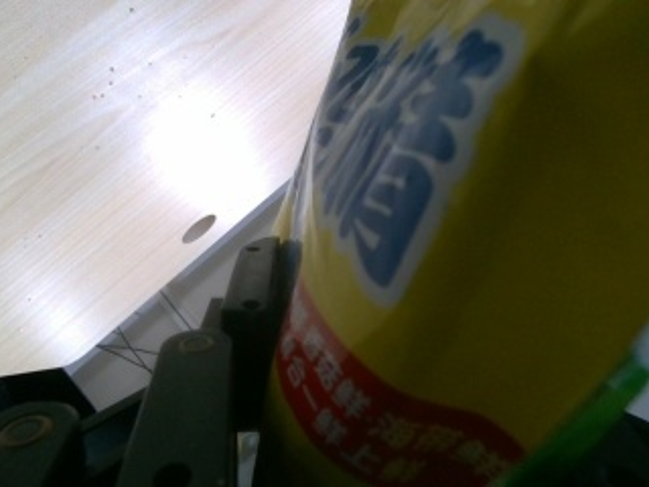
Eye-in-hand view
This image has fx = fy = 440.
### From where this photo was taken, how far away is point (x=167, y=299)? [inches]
Maybe 62.8 inches.

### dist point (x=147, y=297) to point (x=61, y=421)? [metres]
Estimated: 0.595 metres.

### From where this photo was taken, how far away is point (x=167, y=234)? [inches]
Roughly 19.0 inches from the viewpoint.

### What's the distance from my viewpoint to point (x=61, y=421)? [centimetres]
Depth: 6.0 centimetres.

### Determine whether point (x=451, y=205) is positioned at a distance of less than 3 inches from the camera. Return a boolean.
true

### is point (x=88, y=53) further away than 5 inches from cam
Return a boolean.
true

